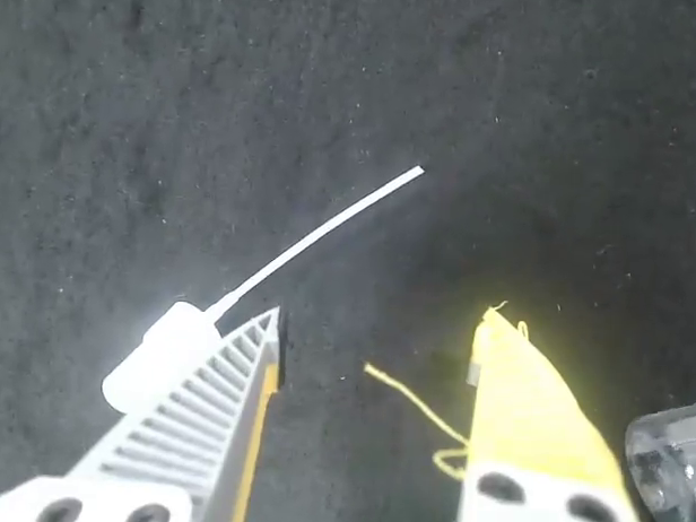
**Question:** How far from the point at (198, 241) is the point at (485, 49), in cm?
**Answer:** about 12.9 cm

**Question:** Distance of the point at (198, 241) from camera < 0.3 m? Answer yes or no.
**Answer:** yes

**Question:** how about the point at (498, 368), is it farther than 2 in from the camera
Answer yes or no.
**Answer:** yes

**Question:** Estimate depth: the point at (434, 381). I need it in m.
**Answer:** about 0.200 m

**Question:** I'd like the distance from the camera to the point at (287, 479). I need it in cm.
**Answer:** about 20.3 cm

